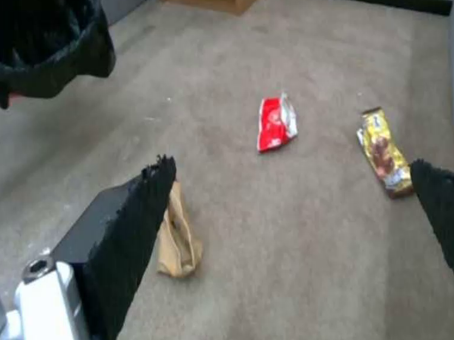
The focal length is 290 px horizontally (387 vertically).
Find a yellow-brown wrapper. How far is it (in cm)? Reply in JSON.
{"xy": [383, 153], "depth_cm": 69.1}
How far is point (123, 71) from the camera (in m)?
0.95
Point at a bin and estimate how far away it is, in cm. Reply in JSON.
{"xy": [37, 25], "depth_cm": 54.4}
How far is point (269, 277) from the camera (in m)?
0.52
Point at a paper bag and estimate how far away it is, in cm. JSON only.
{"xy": [177, 240], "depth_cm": 51.1}
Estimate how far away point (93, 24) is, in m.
0.54
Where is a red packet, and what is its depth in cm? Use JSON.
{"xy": [276, 123], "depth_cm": 73.4}
